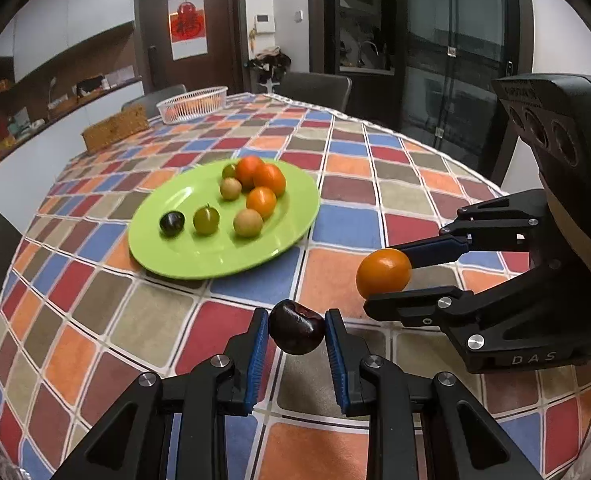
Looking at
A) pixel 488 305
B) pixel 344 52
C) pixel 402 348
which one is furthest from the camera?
pixel 344 52

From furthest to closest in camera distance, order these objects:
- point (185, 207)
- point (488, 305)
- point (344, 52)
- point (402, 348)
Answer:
point (344, 52)
point (185, 207)
point (402, 348)
point (488, 305)

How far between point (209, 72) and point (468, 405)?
2598mm

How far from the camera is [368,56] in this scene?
2257 millimetres

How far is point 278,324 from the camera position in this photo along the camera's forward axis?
0.375ft

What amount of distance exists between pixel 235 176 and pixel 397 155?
29.8 centimetres

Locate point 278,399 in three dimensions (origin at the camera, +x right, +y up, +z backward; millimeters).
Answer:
(-11, -101, -131)

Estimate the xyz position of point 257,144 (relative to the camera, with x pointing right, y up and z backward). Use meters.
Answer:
(-0.072, 0.184, -0.441)

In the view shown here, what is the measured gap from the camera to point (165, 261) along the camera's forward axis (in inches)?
7.84

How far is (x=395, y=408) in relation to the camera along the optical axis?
0.05m

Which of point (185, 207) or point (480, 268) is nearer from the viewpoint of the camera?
point (480, 268)

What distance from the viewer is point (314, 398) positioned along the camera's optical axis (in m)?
0.13

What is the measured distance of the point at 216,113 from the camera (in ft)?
2.31

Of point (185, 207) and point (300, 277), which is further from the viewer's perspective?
point (185, 207)

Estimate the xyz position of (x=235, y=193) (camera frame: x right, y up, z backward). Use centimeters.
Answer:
(-7.1, 5.5, -27.8)

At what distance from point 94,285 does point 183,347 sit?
14.7 centimetres

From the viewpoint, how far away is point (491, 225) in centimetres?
11.4

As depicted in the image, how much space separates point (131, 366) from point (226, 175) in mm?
246

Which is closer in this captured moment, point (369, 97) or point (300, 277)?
point (300, 277)

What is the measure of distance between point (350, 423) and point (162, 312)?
0.17m

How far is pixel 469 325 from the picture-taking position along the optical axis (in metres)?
0.08

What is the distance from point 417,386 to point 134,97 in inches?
80.72

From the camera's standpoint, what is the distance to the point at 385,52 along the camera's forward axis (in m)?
2.31
